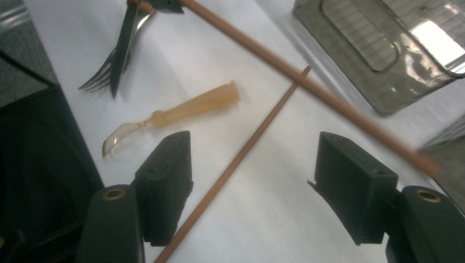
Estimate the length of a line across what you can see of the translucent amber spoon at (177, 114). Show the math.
Physical size: about 12.9 cm
Edges: (103, 143), (238, 91)
Size in the image = sqrt((238 - 103)^2 + (143 - 91)^2) = 145 px
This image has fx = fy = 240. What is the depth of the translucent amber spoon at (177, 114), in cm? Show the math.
Distance = focal length * physical size / size in the image = 240 * 12.9 / 145 = 21.4 cm
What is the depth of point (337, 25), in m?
0.211
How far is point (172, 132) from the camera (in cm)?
21.4
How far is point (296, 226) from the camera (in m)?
0.193
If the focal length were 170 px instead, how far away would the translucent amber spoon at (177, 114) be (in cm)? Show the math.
Distance = focal length * physical size / size in the image = 170 * 12.9 / 145 = 15.1 cm
